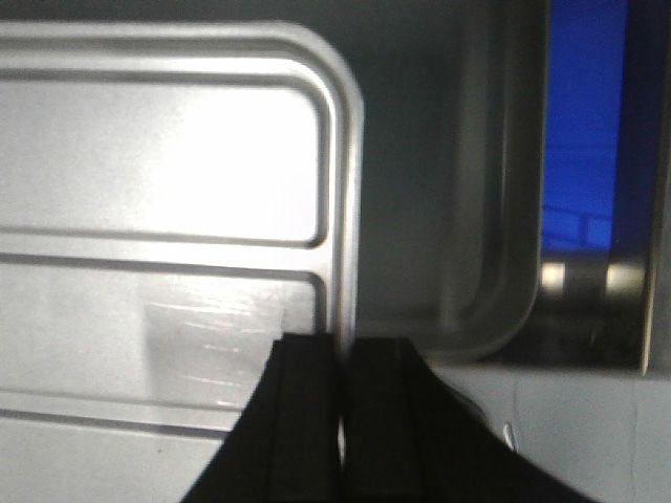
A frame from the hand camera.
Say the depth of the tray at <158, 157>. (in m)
0.131 m.
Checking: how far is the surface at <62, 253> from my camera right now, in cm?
13.9 cm.
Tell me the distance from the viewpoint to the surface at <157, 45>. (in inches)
4.9 in.
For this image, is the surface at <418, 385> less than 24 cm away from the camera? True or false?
True.
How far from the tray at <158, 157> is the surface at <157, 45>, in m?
0.027 m.
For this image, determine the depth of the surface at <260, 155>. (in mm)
128 mm.
